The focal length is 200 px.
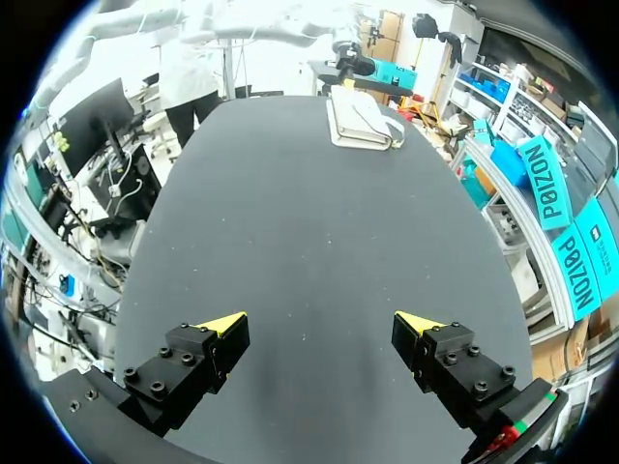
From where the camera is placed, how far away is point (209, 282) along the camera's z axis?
0.226 meters

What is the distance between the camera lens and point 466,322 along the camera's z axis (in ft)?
0.733

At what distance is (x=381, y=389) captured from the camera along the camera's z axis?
0.175m

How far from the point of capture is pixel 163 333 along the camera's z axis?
0.583ft

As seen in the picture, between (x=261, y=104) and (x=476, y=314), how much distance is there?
2.591ft

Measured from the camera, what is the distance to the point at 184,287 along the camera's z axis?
0.217 m

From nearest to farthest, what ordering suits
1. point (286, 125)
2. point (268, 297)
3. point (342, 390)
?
point (342, 390) → point (268, 297) → point (286, 125)

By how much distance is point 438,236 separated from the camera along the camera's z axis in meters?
0.307

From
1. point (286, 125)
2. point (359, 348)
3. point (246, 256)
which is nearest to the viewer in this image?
point (359, 348)

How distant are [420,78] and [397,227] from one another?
3.638 m

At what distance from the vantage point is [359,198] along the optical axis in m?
0.333

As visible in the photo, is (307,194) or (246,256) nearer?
(246,256)

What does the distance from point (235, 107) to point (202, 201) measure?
0.464 metres

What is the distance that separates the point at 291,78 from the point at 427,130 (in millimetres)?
2061

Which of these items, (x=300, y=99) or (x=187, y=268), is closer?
(x=187, y=268)

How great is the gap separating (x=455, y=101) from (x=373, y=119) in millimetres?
3288

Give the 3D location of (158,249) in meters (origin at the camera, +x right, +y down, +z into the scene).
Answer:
(-0.243, 0.015, 0.239)

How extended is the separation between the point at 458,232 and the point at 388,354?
26.4 centimetres

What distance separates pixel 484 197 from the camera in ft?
4.798

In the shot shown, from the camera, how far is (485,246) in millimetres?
309

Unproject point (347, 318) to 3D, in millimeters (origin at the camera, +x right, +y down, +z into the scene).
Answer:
(33, 91, 222)

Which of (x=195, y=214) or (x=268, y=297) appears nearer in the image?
(x=268, y=297)

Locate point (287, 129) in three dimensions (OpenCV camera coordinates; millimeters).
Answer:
(-78, -279, 457)
